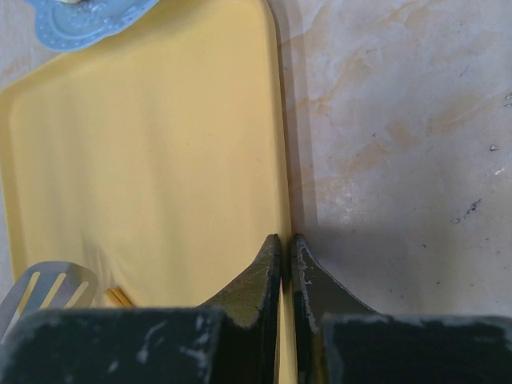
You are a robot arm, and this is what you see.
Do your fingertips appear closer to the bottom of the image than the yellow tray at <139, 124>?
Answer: yes
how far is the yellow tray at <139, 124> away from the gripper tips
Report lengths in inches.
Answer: 4.8
